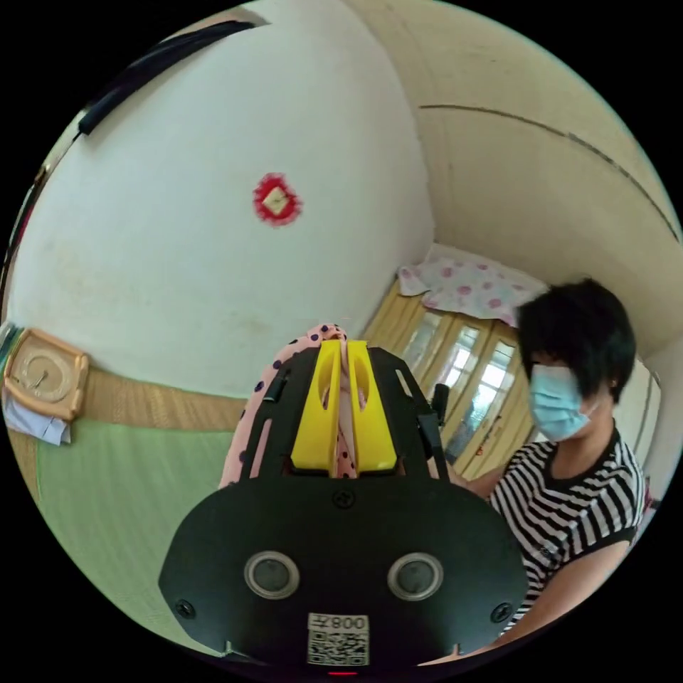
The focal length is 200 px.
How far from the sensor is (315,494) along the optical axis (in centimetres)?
4.7

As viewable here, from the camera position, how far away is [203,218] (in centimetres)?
55.9

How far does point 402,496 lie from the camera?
0.046 meters

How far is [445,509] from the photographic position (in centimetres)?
4.1

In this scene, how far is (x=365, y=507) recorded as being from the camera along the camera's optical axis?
4.4cm

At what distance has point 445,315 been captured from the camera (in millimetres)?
1608

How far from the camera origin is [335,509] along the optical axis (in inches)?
1.74

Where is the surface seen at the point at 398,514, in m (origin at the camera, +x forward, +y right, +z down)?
(0.042, 0.014, 0.046)

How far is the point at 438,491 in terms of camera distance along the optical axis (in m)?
0.046

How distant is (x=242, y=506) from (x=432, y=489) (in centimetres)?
5.6

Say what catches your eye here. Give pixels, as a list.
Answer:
- green mat (121, 491)
- striped shirt (569, 512)

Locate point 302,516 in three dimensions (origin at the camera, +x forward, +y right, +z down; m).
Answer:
(0.042, -0.012, 0.046)
